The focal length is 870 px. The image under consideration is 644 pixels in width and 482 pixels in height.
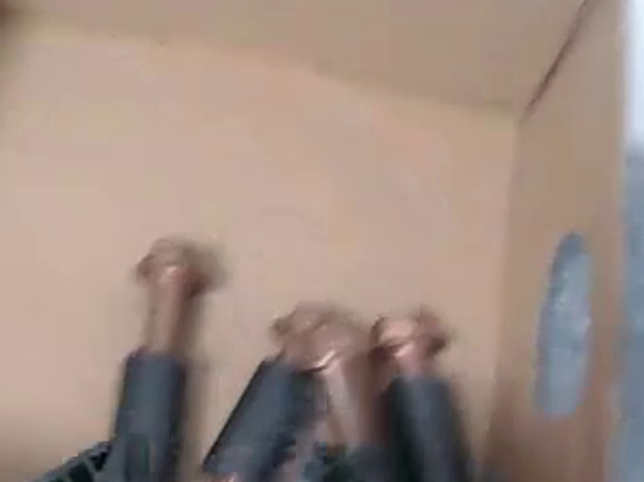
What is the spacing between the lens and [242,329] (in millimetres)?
242

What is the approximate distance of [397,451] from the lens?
21.9 centimetres

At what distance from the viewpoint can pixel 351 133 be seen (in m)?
0.280

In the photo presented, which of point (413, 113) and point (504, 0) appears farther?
point (413, 113)

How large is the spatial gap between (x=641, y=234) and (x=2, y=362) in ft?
0.631

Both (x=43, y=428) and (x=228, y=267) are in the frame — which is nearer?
(x=43, y=428)

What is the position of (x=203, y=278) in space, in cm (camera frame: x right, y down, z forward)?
(-3.2, 1.0, 23.6)

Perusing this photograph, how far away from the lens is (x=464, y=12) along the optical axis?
0.857ft

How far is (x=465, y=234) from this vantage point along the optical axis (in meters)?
0.268

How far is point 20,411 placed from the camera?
0.724ft

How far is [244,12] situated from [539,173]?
10.0 cm

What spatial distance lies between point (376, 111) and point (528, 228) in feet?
0.202

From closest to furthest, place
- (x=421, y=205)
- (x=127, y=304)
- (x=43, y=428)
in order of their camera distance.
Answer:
1. (x=43, y=428)
2. (x=127, y=304)
3. (x=421, y=205)

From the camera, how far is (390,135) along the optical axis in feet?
0.923

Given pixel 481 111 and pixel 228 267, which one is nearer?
pixel 228 267

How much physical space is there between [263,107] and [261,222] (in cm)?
4.1

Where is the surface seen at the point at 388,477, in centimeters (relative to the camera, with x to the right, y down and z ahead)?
(1.6, 5.8, 21.5)

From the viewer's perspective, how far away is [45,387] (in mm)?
225

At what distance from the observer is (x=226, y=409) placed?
0.751ft

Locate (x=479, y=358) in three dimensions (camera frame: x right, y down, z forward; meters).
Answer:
(0.044, 0.033, 0.248)

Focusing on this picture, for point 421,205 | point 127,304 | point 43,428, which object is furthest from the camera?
point 421,205

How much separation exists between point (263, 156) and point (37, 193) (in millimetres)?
69
